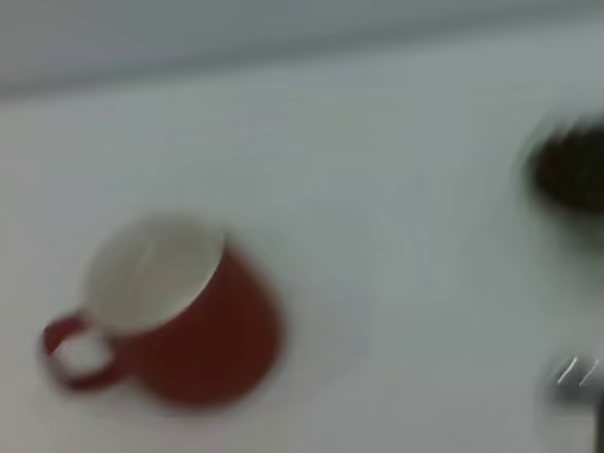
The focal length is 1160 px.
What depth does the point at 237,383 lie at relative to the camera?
0.635 metres

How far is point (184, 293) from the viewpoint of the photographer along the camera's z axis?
1.941 ft

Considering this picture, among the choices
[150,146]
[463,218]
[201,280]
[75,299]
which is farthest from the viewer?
[150,146]

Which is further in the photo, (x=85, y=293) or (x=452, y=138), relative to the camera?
(x=452, y=138)

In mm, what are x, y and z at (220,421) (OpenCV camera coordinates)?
(-43, 104, 637)

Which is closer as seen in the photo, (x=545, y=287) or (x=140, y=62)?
(x=545, y=287)

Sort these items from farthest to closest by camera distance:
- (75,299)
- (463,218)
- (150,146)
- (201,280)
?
(150,146) → (75,299) → (463,218) → (201,280)

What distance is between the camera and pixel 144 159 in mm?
789

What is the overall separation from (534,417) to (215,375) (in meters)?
0.166

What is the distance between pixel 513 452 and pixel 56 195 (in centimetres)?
37.2

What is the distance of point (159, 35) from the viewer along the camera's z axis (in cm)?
82.0

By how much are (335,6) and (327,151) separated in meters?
0.105

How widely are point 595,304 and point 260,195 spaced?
0.752 ft

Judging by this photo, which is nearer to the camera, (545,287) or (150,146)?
(545,287)

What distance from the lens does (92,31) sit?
829 millimetres

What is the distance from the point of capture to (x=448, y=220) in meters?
0.672

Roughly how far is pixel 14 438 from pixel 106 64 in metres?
0.294

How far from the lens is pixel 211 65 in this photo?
2.732 feet

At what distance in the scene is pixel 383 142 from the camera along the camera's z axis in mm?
729

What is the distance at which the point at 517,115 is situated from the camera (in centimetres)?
70.7

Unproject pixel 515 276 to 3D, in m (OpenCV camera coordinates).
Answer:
(0.116, 0.028, 0.632)

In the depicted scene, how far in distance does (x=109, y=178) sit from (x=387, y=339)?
0.818 feet

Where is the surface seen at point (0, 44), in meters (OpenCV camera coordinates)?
(-0.216, -0.132, 0.856)
